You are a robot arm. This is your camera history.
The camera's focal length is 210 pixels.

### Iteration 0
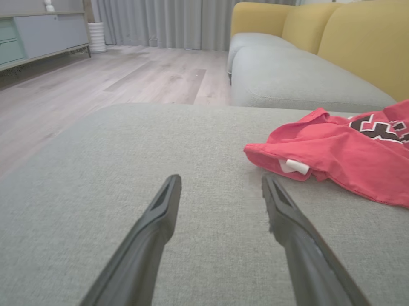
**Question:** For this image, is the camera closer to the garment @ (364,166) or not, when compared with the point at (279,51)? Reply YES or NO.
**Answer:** YES

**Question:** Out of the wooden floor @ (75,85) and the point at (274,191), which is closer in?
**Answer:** the point at (274,191)

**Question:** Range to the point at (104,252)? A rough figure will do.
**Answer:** 0.2 m

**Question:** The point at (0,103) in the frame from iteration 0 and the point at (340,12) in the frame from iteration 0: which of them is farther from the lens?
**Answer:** the point at (0,103) in the frame from iteration 0

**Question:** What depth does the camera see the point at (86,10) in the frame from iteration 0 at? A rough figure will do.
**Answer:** 3.0 m


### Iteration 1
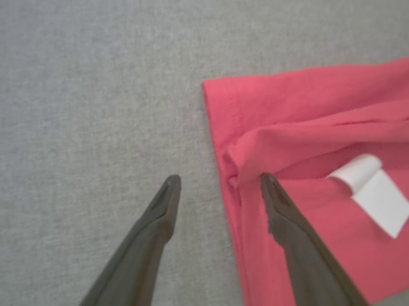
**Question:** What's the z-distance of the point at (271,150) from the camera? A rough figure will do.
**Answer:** 0.1 m

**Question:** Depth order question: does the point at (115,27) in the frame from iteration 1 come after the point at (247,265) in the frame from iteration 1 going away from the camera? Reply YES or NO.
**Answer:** YES

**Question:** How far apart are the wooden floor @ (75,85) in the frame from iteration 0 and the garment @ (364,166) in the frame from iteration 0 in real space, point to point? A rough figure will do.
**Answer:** 2.1 m

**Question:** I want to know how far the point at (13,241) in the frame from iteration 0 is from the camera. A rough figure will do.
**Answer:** 0.2 m

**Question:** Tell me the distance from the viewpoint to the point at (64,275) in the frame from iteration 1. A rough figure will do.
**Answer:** 0.1 m

